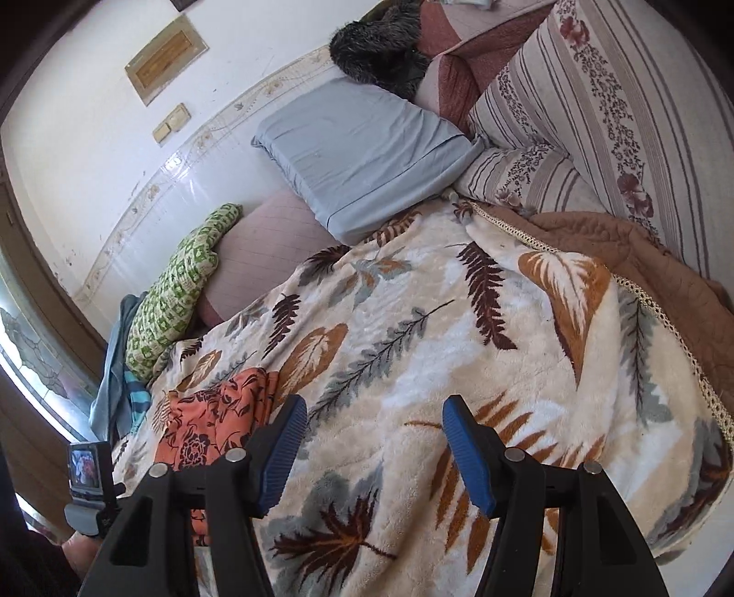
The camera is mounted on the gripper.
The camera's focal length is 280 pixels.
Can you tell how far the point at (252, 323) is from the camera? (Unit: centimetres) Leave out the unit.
61.7
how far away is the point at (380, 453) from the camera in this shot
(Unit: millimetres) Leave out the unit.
228
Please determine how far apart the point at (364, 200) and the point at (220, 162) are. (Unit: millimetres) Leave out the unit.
673
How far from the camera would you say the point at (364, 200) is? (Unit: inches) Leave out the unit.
19.6
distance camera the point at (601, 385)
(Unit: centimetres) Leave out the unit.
13.4
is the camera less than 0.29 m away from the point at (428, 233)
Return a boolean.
false
